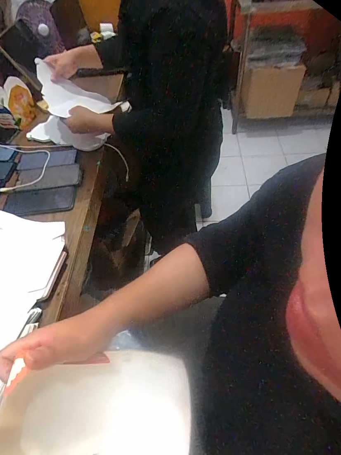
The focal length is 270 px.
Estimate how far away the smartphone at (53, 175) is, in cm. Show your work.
Opposite edges: (16, 182), (82, 174)
Actual size across the line of sight ≈ 16.7 cm
Size in pixels = √((82 - 16)² + (182 - 174)²) = 66 px
Depth = focal length · actual size / size in pixels = 270 · 16.7 / 66 = 68.3 cm
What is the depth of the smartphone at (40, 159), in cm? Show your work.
Opposite edges: (18, 162), (77, 154)
Actual size across the line of sight ≈ 16.1 cm
Size in pixels = √((77 - 18)² + (162 - 154)²) = 60 px
Depth = focal length · actual size / size in pixels = 270 · 16.1 / 60 = 72.5 cm
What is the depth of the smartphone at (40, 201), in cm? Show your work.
Opposite edges: (4, 205), (75, 199)
Actual size across the line of sight ≈ 16.8 cm
Size in pixels = √((75 - 4)² + (205 - 199)²) = 71 px
Depth = focal length · actual size / size in pixels = 270 · 16.8 / 71 = 63.9 cm
